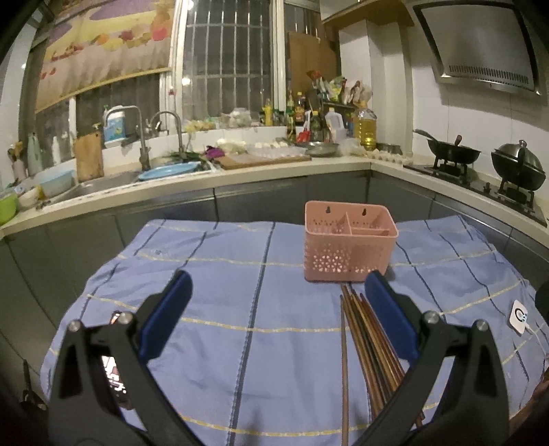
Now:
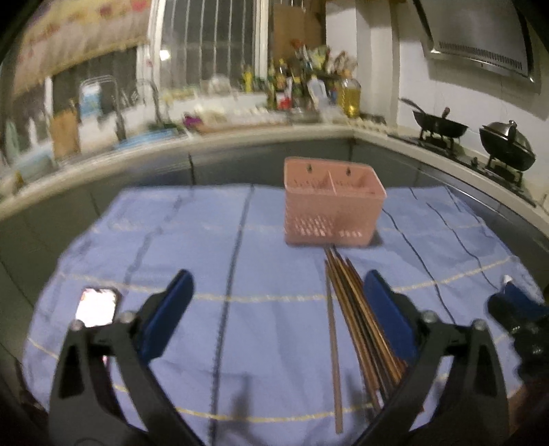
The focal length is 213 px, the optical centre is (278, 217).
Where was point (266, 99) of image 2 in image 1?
[286, 131]
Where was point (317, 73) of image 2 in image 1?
[334, 104]
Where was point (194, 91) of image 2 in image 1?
[216, 123]
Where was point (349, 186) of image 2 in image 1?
[364, 225]
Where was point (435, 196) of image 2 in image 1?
[449, 226]
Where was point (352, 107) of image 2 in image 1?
[368, 138]
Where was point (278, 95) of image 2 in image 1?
[297, 128]
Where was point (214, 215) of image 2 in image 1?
[238, 249]
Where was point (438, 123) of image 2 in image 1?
[451, 150]
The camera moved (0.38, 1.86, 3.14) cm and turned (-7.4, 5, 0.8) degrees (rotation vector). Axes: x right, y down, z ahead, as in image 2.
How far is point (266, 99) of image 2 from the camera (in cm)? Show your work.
Match in image 1: (286, 131)
Lens distortion: too large to triangulate
Depth ≈ 117.4 cm
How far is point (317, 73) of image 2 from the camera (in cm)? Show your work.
Match in image 1: (334, 104)
Lens distortion: too large to triangulate
Depth ≈ 107.8 cm
